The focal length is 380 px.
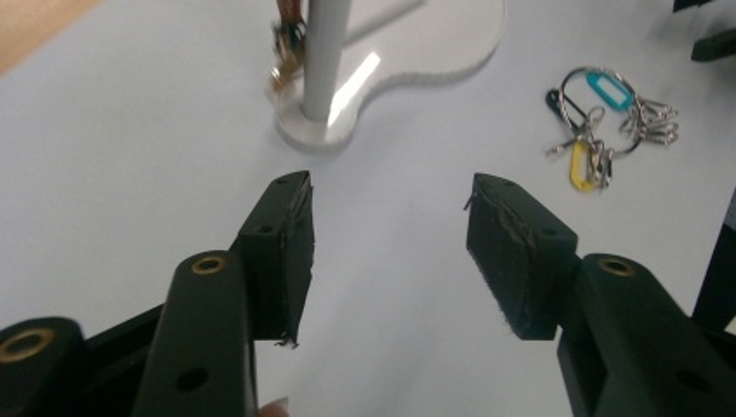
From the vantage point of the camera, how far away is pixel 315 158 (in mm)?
270

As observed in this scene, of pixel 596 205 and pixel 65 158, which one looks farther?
pixel 596 205

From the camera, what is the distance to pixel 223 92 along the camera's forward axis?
26.9 cm

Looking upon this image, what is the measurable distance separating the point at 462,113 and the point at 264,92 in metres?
0.155

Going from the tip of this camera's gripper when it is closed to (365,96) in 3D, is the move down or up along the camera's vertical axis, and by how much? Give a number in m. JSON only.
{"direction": "up", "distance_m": 0.079}

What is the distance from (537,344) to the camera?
10.60 inches

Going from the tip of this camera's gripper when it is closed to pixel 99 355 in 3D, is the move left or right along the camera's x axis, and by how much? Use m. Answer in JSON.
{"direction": "left", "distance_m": 0.051}

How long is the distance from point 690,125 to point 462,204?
0.834ft

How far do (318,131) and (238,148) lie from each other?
5.7 cm

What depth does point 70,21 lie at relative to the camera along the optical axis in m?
0.278

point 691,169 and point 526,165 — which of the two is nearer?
point 526,165

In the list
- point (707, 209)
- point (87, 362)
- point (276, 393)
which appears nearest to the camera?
point (87, 362)

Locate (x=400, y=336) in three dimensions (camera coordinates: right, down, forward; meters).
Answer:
(0.021, 0.085, 0.251)

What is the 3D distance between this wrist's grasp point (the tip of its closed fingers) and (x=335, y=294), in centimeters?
15.7

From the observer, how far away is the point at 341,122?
0.268 m

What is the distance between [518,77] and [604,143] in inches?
3.77

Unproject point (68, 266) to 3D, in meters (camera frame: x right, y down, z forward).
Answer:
(-0.179, 0.034, 0.223)

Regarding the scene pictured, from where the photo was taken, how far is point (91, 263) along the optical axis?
0.226 metres

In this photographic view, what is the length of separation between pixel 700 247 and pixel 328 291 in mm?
320

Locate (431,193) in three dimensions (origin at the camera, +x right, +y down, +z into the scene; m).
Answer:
(0.047, -0.011, 0.282)

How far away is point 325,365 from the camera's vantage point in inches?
9.34

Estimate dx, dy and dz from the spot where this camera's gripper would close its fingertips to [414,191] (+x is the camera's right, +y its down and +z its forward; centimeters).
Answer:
(2.9, -0.8, 17.1)

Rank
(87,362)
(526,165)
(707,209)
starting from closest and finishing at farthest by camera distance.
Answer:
(87,362), (526,165), (707,209)

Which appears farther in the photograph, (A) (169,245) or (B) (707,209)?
(B) (707,209)

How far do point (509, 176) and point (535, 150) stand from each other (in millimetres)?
36

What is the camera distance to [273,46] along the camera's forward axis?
0.938 feet

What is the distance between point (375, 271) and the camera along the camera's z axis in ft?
0.849
